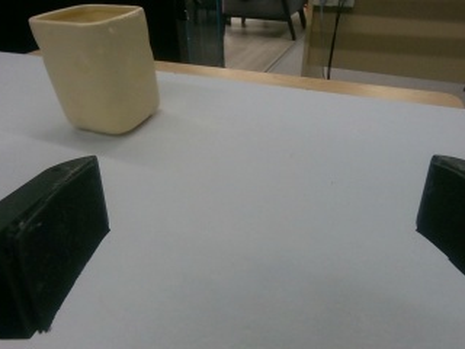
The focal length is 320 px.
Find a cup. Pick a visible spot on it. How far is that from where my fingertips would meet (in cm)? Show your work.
Where the fingertips would meet: pixel (264, 192), depth ≈ 11.2 cm
Cup: pixel (90, 37), depth ≈ 26.6 cm
Ahead = object depth - fingertip depth = 26.6 - 11.2 = 15.4 cm
Right of the fingertips ≈ -13.5 cm
Down from the fingertips ≈ -12.3 cm
Distance = √(ahead² + right² + down²) = √(15.4² + (-13.5)² + (-12.3)²) = 23.9 cm
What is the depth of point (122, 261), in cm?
20.5
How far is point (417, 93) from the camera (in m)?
0.461
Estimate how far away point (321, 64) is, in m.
1.530
